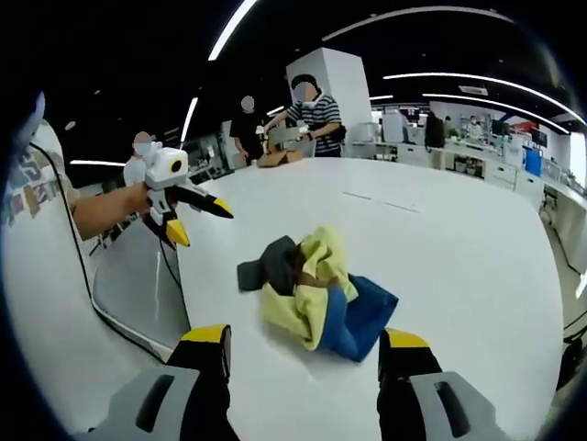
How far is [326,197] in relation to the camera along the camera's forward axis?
0.65 meters

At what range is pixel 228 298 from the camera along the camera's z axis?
31.1cm

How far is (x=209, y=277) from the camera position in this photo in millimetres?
373

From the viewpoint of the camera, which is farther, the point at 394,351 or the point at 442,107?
the point at 442,107

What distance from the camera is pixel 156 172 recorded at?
24.2 centimetres

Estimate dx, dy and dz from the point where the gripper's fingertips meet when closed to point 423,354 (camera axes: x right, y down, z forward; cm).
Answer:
(4.7, 0.1, -6.2)

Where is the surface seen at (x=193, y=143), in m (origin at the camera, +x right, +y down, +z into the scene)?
(-3.095, -2.680, 4.574)

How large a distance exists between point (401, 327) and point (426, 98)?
6.29 metres

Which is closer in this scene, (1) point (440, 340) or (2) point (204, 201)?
(1) point (440, 340)

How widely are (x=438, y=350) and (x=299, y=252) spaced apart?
9.19 inches

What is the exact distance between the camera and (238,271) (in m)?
0.37

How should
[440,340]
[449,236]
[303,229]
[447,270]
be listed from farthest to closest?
[303,229] → [449,236] → [447,270] → [440,340]

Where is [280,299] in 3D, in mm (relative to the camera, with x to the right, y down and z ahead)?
(-24, 77, 227)

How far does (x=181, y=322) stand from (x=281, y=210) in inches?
17.12

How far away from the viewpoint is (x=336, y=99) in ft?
8.25

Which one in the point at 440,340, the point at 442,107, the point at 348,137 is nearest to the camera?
the point at 440,340

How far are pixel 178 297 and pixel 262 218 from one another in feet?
1.10

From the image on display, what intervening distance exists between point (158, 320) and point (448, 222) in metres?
0.62

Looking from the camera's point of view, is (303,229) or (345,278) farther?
(303,229)

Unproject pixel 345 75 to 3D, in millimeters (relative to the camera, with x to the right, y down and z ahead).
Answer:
(781, -2754, 2436)

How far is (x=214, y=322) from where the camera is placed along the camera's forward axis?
26.8cm

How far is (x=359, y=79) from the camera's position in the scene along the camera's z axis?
2.58 meters

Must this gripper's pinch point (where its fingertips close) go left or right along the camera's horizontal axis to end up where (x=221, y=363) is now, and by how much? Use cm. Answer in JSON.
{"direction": "left", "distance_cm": 4.6}

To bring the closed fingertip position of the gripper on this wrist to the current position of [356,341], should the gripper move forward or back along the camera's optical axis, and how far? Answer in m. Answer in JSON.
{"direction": "forward", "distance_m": 0.067}

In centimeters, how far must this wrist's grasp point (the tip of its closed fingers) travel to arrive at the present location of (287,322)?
9.7

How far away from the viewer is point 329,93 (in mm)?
2483

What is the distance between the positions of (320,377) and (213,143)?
5987 millimetres
